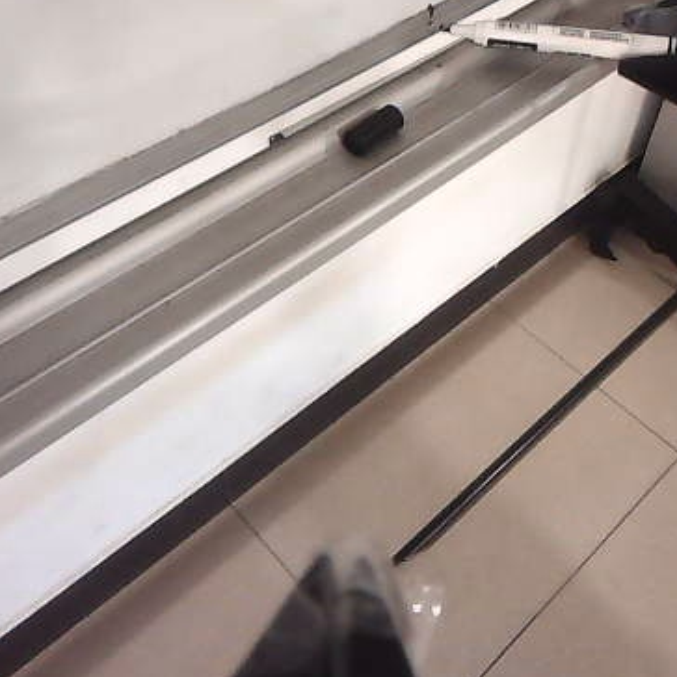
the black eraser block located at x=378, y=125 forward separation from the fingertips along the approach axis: 346 mm
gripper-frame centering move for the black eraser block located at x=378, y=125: left 14 mm, then down 78 mm
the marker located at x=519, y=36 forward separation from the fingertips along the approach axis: 419 mm
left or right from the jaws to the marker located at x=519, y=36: right
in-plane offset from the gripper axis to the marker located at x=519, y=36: right 64 mm, then down 51 mm
